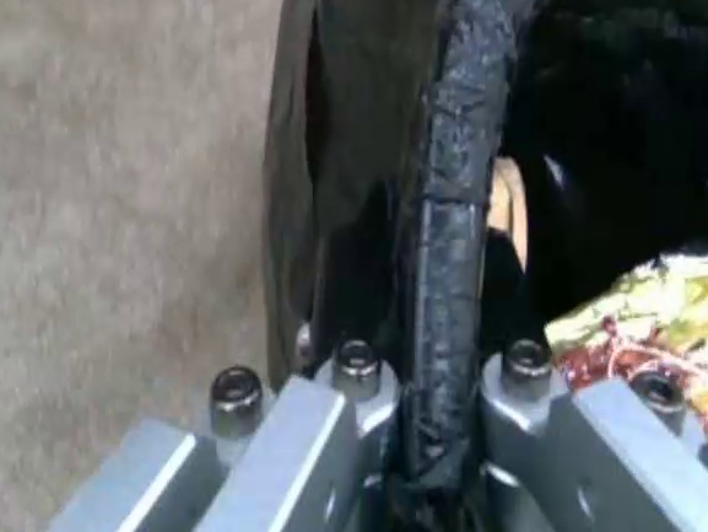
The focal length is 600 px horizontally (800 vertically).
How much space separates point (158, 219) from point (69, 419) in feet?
0.29

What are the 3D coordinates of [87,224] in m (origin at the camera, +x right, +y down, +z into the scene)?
(-0.140, -0.017, 0.314)

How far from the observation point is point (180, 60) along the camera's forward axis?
353mm

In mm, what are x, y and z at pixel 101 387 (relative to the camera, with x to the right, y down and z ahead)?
(-127, 45, 304)

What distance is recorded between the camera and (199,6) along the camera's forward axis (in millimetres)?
364

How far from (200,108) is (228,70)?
2.8 centimetres

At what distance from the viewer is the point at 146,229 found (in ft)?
1.07

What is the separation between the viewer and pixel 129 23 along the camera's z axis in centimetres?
34.2

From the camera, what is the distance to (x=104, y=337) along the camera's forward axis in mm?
309

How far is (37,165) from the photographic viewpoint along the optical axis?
308mm

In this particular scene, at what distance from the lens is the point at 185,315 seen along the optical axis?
32.9cm

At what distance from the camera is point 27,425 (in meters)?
0.29

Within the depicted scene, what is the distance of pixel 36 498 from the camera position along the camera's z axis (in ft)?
0.93

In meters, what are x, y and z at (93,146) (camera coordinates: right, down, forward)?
(-0.141, -0.049, 0.322)
